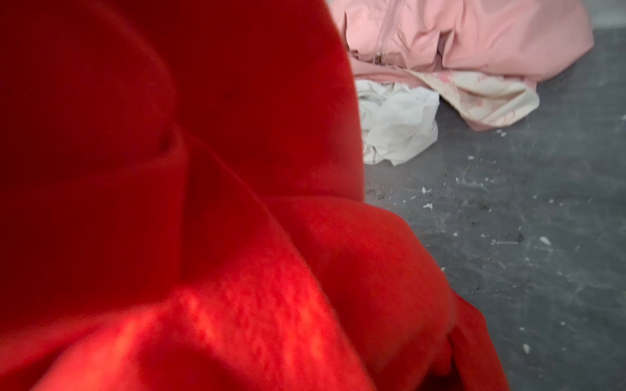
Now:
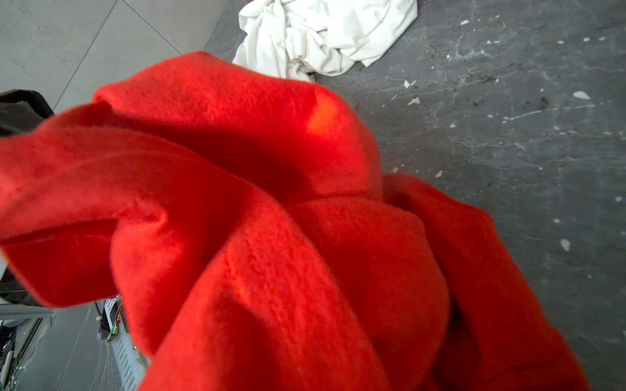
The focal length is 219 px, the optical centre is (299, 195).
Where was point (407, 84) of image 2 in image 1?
[424, 190]
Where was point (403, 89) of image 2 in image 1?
[420, 193]
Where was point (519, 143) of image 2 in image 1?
[501, 263]
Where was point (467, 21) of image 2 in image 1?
[472, 157]
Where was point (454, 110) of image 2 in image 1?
[457, 223]
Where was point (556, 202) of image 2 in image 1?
[522, 315]
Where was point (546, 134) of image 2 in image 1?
[520, 261]
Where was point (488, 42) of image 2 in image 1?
[486, 179]
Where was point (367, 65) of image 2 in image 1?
[394, 164]
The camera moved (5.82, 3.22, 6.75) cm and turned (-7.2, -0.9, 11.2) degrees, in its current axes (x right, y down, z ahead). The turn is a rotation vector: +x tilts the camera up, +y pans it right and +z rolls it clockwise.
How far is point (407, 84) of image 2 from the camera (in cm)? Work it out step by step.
Same point in image 1: (424, 190)
Lens distortion: small, but non-square pixels can throw off triangulation
Estimated depth: about 23.6 cm
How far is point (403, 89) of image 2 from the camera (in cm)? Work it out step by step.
Same point in image 1: (420, 193)
Lens distortion: small, but non-square pixels can throw off triangulation
Estimated depth: about 23.7 cm
